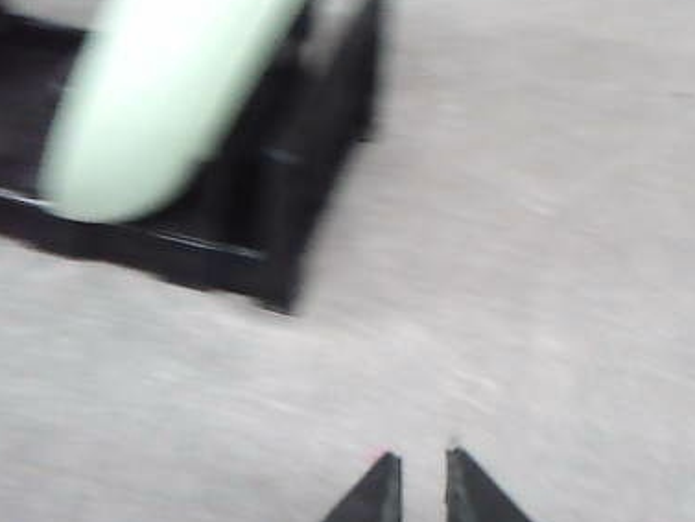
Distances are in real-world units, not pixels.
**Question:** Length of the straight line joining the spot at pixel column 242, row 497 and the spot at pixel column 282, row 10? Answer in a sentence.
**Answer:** Between the spot at pixel column 242, row 497 and the spot at pixel column 282, row 10, the distance is 14.8 centimetres.

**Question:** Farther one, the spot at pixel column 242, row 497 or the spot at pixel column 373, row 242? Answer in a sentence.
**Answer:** Between the spot at pixel column 242, row 497 and the spot at pixel column 373, row 242, the more distant from the lens is the spot at pixel column 373, row 242.

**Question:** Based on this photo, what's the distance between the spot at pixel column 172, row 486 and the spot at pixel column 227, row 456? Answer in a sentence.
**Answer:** The spot at pixel column 172, row 486 and the spot at pixel column 227, row 456 sit about 1.9 centimetres from each other.

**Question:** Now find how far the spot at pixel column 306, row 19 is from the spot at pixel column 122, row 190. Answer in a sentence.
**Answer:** A string stretched from the spot at pixel column 122, row 190 to the spot at pixel column 306, row 19 would measure 11.0 centimetres.

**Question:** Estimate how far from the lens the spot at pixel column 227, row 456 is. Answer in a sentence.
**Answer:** The camera's distance to the spot at pixel column 227, row 456 comes out to 27.6 centimetres.

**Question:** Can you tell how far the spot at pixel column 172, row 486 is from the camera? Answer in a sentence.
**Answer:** In camera coordinates, the spot at pixel column 172, row 486 has a depth of 26.8 centimetres.

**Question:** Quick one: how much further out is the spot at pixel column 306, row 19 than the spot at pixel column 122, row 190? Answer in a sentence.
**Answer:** The difference in camera distance, the spot at pixel column 306, row 19 minus the spot at pixel column 122, row 190, is 6.9 centimetres.

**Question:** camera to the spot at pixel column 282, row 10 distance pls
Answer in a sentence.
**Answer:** The spot at pixel column 282, row 10 has a depth from the camera of 24.0 centimetres.

